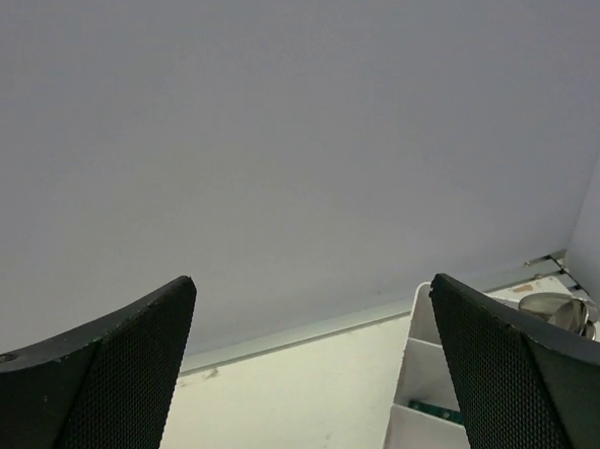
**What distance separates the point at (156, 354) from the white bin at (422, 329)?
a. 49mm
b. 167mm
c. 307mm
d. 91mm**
c

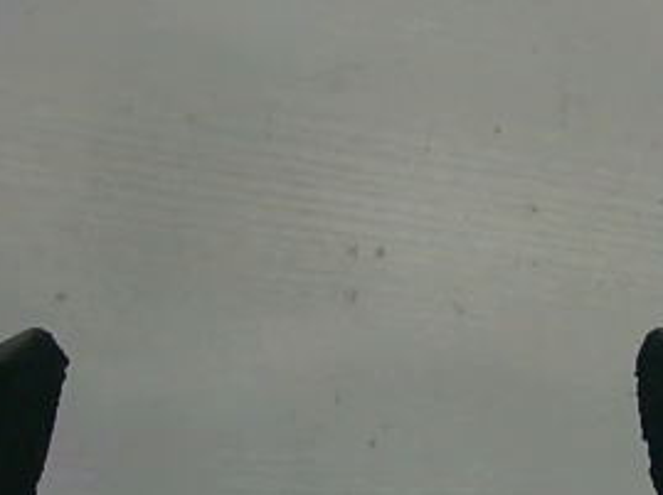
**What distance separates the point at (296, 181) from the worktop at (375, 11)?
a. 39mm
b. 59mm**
b

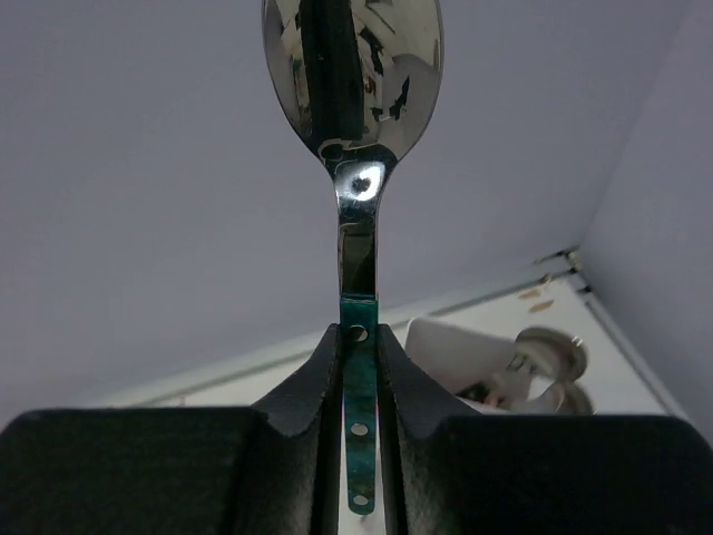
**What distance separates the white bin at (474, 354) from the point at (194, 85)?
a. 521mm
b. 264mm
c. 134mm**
b

